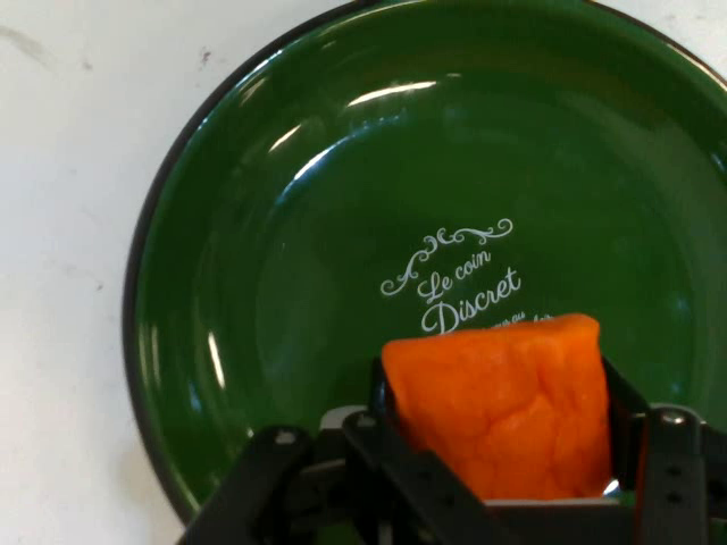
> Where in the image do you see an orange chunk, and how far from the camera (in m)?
(500,403), 0.154m
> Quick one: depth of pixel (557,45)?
0.247m.
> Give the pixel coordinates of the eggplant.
Eggplant not visible.
